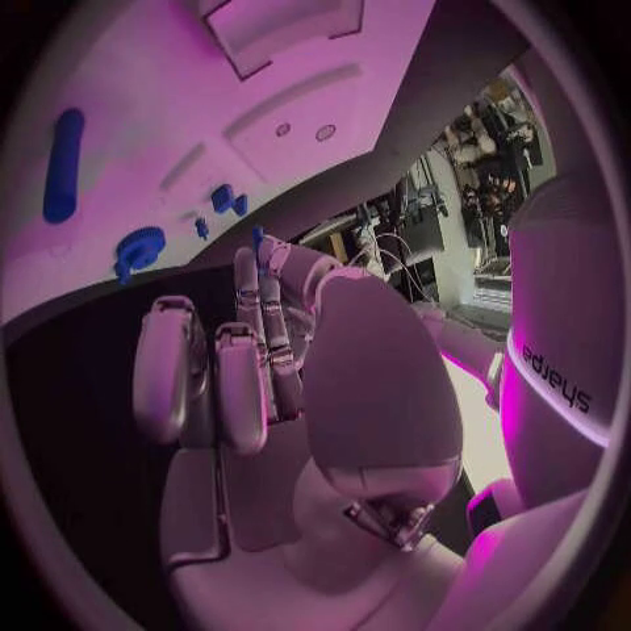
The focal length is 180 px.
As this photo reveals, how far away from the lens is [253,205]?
0.807 ft

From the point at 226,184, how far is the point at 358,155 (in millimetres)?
206

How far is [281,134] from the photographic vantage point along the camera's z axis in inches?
4.92

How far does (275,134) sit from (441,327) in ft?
1.607

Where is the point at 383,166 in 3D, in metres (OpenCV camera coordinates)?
(0.154, -0.257, 0.313)

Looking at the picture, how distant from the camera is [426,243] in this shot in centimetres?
126.1

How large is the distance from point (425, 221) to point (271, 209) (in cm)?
144.3

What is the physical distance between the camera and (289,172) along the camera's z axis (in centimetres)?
20.4

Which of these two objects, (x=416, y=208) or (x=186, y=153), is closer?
(x=186, y=153)

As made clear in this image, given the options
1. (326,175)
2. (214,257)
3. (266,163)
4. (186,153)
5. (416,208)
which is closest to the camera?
(186,153)

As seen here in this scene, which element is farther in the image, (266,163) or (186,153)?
(266,163)

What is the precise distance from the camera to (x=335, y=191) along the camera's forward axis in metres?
0.366

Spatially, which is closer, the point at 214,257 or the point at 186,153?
the point at 186,153

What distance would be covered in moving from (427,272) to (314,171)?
3275mm

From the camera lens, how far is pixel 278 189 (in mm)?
238

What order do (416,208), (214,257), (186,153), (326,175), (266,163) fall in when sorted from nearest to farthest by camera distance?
(186,153) < (266,163) < (326,175) < (214,257) < (416,208)

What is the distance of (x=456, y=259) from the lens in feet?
7.910

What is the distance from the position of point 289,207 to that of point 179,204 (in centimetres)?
24.1

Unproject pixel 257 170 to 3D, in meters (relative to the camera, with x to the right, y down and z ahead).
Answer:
(-0.059, -0.125, 0.161)

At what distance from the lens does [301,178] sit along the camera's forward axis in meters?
0.235

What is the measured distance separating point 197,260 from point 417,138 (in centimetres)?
48.2

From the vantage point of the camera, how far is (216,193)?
153 mm

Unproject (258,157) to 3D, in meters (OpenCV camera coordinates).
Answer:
(-0.052, -0.123, 0.141)
